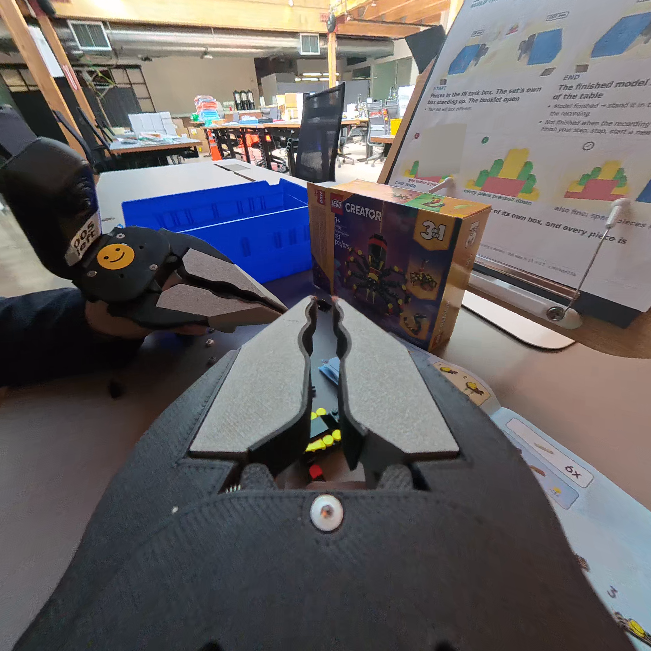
Question: Work out how far pixel (541, 365) is from the camera's viewpoint. I need it in centimetres. Number only.
Answer: 26.9

Question: Of the two, pixel (280, 261) and pixel (405, 200), which one is farther back?
Answer: pixel (280, 261)

Question: Which lies at the greater depth: pixel (242, 133) or pixel (539, 352)?
Answer: pixel (242, 133)

Question: What's the distance from my viewpoint to pixel (81, 53) (centimetres)? Number only.
Answer: 485.7

Question: Checking: how far is pixel (483, 195) from my camera right now (centimetres)? Number only.
Answer: 27.7

Question: Report the point-to-point distance between pixel (483, 195) and pixel (81, 53). I need it in centimetres. Number only.
Answer: 795.3

Question: How far is pixel (280, 261) located from pixel (405, 200) (centimetres)? Number only.
Answer: 21.7

